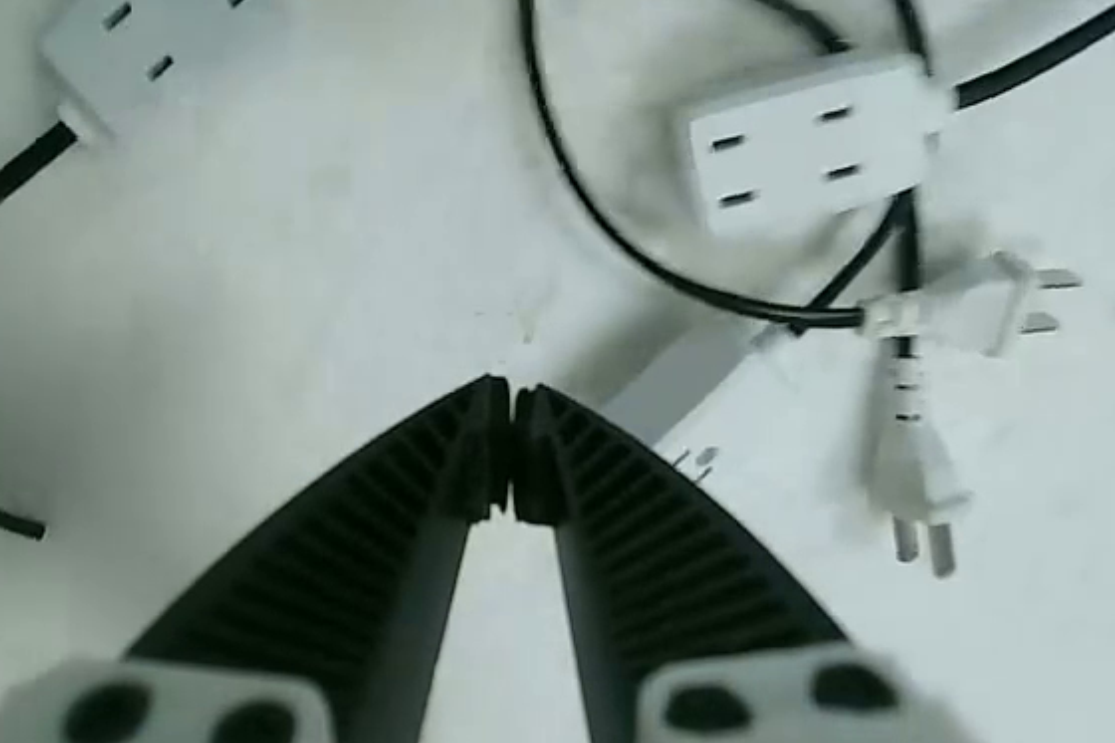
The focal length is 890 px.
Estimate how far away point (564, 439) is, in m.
0.113
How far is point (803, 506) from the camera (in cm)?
23.1
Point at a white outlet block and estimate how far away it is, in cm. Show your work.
Pixel: (817, 146)
Endpoints: (688, 176), (952, 100)
Size in pixels = √((952 - 688)² + (176 - 100)²) = 275 px
True size ≈ 5.7 cm
Depth = focal length · true size / size in pixels = 890 · 5.7 / 275 = 18.4 cm
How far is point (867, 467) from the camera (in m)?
0.229
